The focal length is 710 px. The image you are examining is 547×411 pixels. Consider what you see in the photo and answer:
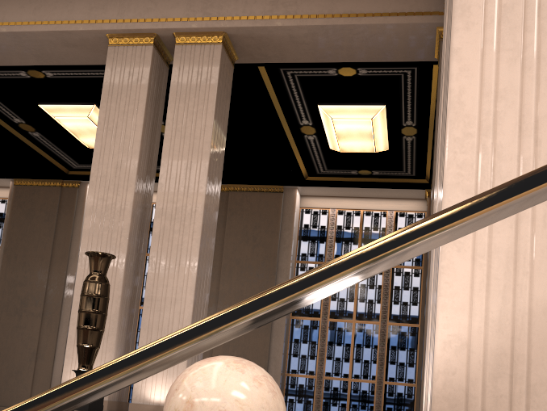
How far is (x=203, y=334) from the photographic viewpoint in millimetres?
1878

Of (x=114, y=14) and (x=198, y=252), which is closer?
(x=198, y=252)

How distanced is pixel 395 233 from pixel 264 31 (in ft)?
28.9

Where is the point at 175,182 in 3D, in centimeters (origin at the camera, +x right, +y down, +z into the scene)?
(-136, -31, 992)

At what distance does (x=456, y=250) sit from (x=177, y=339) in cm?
110

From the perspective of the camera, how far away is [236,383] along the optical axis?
2677 mm

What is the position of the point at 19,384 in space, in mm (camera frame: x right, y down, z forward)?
(-6066, 4261, 16540)

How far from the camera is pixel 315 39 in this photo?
10370 millimetres

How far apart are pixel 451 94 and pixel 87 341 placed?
632 cm

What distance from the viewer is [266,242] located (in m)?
16.5

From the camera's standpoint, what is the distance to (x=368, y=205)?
1692 centimetres

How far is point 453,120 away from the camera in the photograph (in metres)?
2.63

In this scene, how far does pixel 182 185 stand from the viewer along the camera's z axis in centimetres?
988

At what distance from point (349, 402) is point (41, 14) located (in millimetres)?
10067

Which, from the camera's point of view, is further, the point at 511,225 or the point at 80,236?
the point at 80,236

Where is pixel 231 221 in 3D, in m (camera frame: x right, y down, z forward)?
(-0.98, 0.39, 16.76)

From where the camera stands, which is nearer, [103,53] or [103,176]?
[103,176]

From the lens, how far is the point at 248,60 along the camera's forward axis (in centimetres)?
1113

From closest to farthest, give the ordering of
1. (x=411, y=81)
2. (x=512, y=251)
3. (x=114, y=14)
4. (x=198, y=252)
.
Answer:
(x=512, y=251)
(x=198, y=252)
(x=114, y=14)
(x=411, y=81)

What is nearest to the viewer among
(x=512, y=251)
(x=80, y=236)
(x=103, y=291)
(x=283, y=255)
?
(x=512, y=251)

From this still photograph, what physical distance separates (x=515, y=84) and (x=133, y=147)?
8091mm

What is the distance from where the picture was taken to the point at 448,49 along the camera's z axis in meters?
2.85

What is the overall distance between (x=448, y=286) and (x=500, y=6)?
3.50ft
